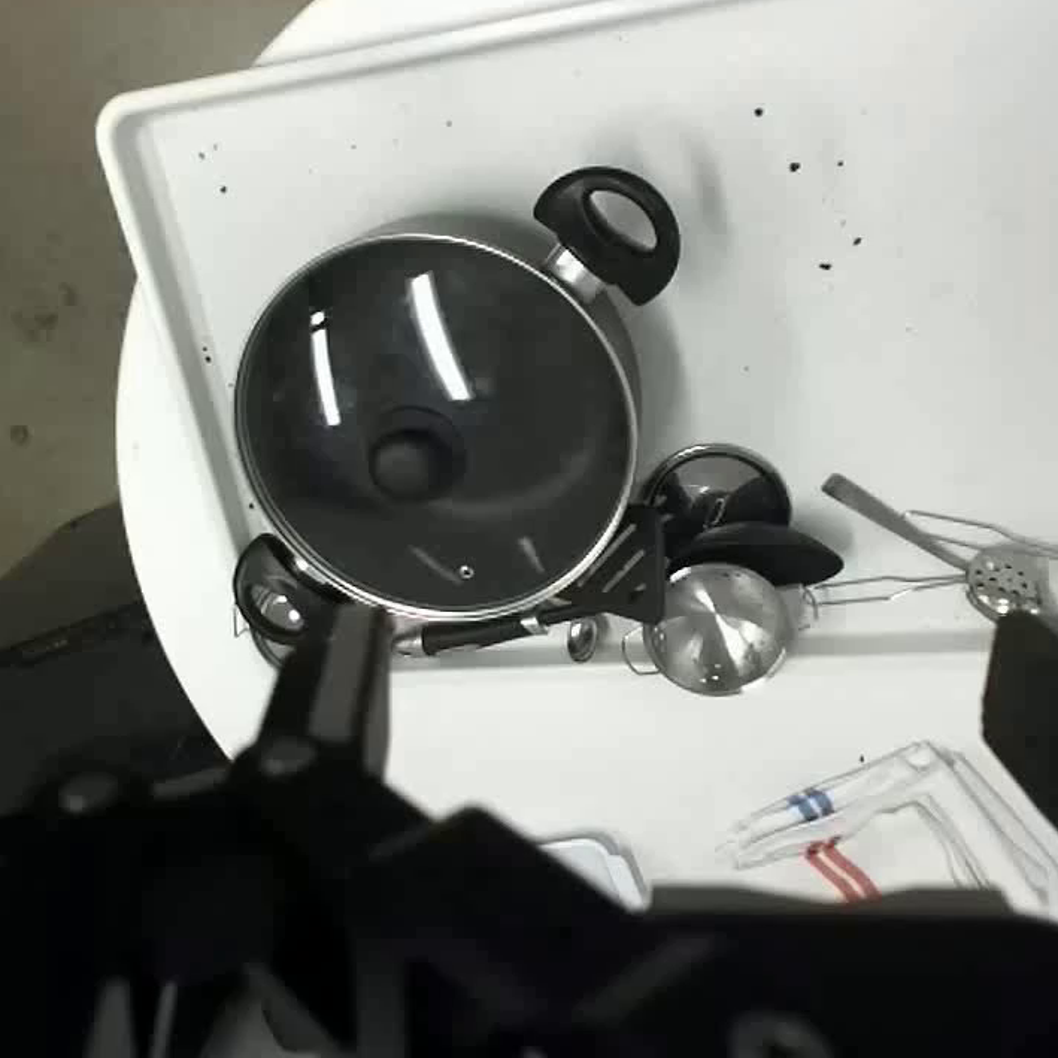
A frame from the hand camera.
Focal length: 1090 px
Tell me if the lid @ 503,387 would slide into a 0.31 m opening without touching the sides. Yes
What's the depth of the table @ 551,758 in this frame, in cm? Around 88.9 cm
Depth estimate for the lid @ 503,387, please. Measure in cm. Around 65.4 cm
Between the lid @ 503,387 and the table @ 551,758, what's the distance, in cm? Around 36.3 cm
